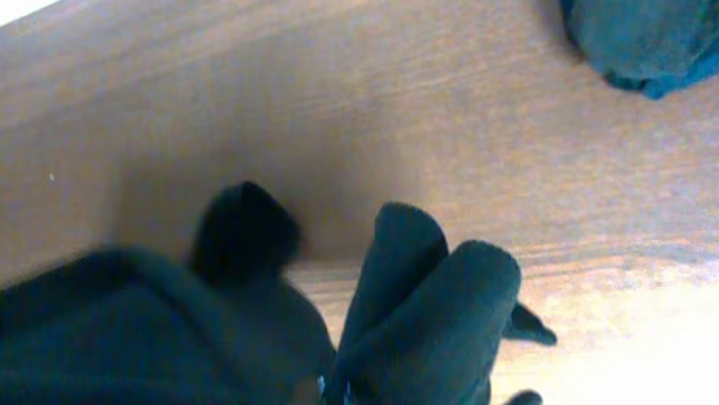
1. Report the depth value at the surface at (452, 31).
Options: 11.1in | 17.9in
17.9in
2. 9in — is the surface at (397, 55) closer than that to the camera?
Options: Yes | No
No
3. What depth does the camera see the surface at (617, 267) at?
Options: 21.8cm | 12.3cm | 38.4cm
38.4cm
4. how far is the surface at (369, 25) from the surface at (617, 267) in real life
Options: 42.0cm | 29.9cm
29.9cm
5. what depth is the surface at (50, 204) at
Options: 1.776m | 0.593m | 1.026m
0.593m
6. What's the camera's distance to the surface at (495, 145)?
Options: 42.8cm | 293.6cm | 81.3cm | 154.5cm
42.8cm
